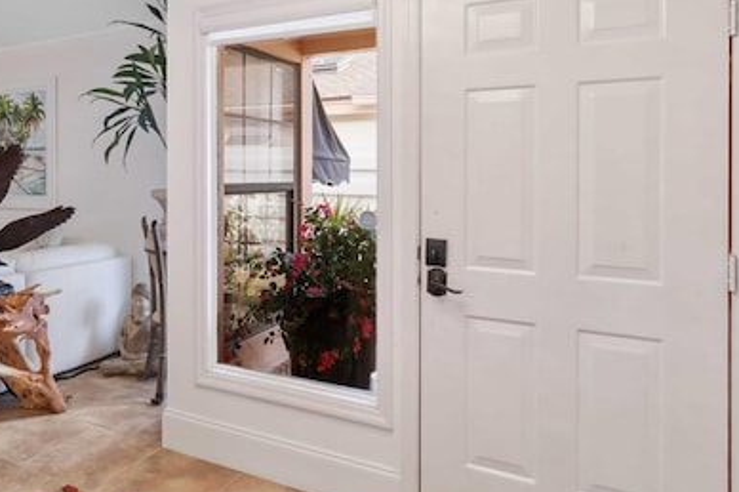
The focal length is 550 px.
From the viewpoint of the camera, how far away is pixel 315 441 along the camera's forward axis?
233 cm

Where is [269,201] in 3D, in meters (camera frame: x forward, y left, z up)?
(3.30, 0.63, 0.28)

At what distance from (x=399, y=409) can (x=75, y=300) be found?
245cm

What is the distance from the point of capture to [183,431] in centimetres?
256

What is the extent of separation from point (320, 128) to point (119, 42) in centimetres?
177

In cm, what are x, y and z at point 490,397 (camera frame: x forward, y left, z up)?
(208, -40, -52)

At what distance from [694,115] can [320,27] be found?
52.7 inches

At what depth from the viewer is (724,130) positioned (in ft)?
5.78

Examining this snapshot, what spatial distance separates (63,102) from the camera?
13.6ft

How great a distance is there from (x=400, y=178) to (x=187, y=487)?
5.10 ft

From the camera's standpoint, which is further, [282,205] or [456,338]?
[282,205]

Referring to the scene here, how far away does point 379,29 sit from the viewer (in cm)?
204

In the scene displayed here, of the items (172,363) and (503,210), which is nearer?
(503,210)

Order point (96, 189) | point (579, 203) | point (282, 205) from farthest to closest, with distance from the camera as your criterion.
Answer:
1. point (96, 189)
2. point (282, 205)
3. point (579, 203)

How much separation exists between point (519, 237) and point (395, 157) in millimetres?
513

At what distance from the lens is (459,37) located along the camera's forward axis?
6.42 ft

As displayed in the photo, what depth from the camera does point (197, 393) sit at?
2532 mm

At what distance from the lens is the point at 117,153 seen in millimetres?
4054

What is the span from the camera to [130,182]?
159 inches

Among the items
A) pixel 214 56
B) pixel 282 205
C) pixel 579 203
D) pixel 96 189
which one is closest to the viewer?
pixel 579 203

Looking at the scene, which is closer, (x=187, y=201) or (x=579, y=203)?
(x=579, y=203)

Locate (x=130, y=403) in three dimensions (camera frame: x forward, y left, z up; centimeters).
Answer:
(309, 140, -91)

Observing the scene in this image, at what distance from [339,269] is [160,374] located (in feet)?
4.23
